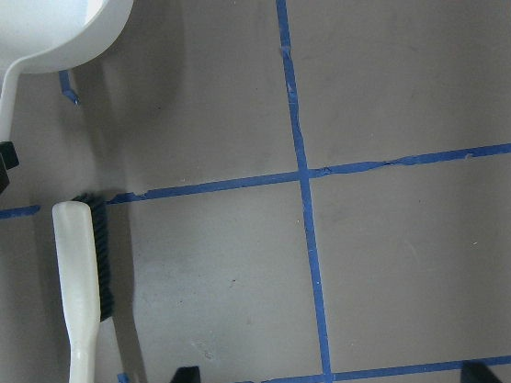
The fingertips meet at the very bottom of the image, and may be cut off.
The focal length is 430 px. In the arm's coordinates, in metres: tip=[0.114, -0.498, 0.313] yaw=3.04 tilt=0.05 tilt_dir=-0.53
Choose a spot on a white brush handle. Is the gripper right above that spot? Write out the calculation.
White brush handle: pixel (72, 216)
Going straight down, the gripper lands at: (321, 246)
Gap right in the image ≈ -0.248 m
Gap up in the image ≈ 0.044 m
Image right, in the arm's axes = (cos(yaw), sin(yaw)) = (cos(3.04), sin(3.04)) = (-0.995, 0.101)
Image up, in the arm's axes = (-sin(yaw), cos(yaw)) = (-0.101, -0.995)
Move = gap right × image right + gap up × image up = -0.248 × (-0.995, 0.101) + 0.044 × (-0.101, -0.995) = (0.242, -0.069) m
Target = tip + move = (0.114, -0.498) + (0.242, -0.069) = (0.356, -0.567) m
Length of the move = √(0.242² + (-0.069)²) = 0.252 m
Lined up (within 0.02 m)? 0.252 ≥ 0.02, so no
